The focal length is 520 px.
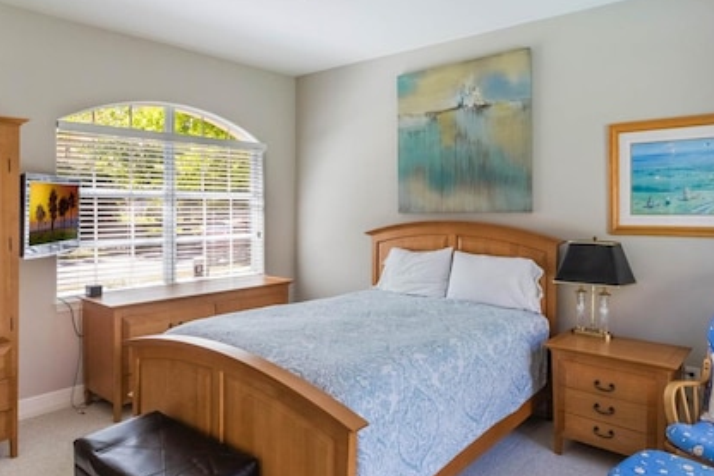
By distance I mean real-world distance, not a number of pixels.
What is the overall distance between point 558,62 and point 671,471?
2617 millimetres

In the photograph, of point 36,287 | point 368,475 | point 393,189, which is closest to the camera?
point 368,475

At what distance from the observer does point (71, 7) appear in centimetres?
345

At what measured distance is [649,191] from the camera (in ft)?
10.4

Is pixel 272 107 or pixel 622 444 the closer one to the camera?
pixel 622 444

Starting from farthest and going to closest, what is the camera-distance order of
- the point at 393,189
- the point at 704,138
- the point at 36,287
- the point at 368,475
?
the point at 393,189, the point at 36,287, the point at 704,138, the point at 368,475

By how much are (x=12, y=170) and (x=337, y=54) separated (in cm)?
261

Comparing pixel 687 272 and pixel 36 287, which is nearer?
pixel 687 272

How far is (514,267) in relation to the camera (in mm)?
3517

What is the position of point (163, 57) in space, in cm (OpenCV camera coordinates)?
(-158, -148, 422)

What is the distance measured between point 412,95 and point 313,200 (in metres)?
1.51

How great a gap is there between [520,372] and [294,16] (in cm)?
275

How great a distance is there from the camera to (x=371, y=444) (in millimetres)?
1952

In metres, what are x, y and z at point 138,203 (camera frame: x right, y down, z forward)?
(-1.75, -0.28, 4.20)

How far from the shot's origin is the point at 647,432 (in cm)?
273

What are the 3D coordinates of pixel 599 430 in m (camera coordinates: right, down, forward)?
(1.36, 1.07, 2.89)

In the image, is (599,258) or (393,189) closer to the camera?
(599,258)

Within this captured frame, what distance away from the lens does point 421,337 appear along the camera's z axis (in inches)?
104

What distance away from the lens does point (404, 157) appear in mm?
4401

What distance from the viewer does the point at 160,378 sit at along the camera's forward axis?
270 centimetres

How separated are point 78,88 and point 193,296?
1.72 metres

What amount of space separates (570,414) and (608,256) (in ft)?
3.10

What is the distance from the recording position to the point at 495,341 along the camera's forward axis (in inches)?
113
